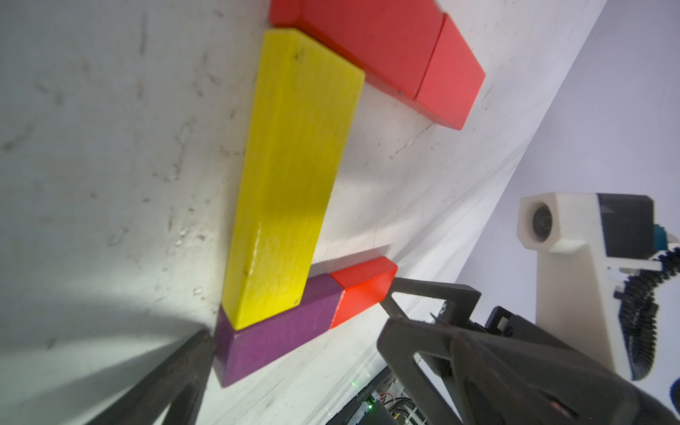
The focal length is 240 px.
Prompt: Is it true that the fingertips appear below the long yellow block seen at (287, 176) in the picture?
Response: Yes.

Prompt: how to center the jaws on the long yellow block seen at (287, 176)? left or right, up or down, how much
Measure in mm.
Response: The move is 15 millimetres to the left and 63 millimetres up.

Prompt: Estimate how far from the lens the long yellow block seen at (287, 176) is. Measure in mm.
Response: The depth is 74 millimetres.

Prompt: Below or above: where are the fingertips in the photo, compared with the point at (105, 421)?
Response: In the photo, the fingertips are above the point at (105, 421).

